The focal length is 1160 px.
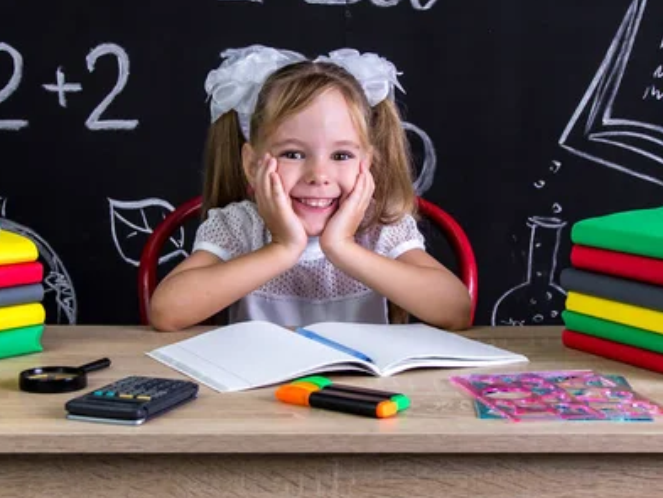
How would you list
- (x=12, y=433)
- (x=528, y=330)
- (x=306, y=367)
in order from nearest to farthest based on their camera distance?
(x=12, y=433)
(x=306, y=367)
(x=528, y=330)

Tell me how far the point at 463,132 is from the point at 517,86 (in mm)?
165

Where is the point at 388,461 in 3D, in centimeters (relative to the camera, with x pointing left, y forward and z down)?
(-6, 113, 21)

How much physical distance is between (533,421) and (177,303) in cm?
73

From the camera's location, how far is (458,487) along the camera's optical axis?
1.13 meters

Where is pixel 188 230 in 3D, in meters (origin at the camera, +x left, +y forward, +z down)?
(0.34, 2.75, -0.04)

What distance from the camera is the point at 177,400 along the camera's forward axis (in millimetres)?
1196

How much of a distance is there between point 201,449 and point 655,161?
1913mm

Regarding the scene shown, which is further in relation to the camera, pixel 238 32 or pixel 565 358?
pixel 238 32

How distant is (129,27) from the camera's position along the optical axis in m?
2.66

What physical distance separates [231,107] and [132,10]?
26.8 inches

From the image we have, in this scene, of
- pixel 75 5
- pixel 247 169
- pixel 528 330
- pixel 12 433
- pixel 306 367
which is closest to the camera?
pixel 12 433

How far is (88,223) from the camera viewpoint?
2.70 m

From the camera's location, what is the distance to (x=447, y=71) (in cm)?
272

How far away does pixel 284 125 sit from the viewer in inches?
74.9

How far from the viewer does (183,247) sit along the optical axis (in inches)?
108

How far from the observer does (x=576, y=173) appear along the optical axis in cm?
275

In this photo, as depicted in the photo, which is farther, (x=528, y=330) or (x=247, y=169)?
(x=247, y=169)

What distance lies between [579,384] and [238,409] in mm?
395

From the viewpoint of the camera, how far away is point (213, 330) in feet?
5.52

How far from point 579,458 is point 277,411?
30 cm

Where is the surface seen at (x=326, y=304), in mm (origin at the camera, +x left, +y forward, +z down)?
(9, 2111, 101)

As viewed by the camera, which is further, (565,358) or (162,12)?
(162,12)
